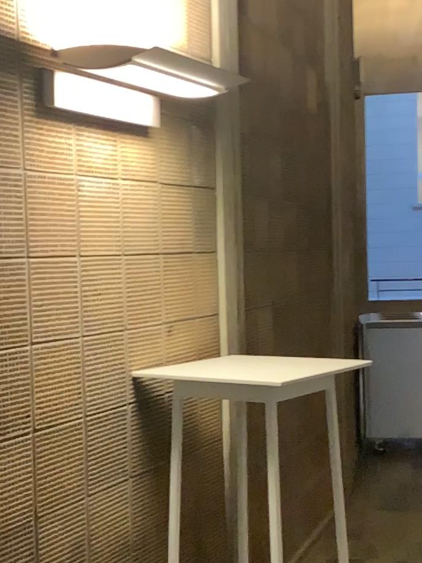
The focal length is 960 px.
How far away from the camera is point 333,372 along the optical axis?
10.8ft

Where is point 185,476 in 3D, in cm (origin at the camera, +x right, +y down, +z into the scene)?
(-10, 74, 362)

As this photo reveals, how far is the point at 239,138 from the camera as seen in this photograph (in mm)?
4273

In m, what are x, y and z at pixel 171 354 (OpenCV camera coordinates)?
(-0.15, 0.27, 3.53)

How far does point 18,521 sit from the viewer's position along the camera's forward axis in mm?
2702

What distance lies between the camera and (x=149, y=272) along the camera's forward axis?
3393 mm

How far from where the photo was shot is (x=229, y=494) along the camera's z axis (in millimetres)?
3639

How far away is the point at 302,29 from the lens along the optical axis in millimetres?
4853

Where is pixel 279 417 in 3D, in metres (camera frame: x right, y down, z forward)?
(0.23, 0.45, 3.20)

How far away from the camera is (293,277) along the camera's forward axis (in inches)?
181

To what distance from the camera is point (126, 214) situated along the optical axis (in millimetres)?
3256

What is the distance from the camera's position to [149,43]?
3414mm
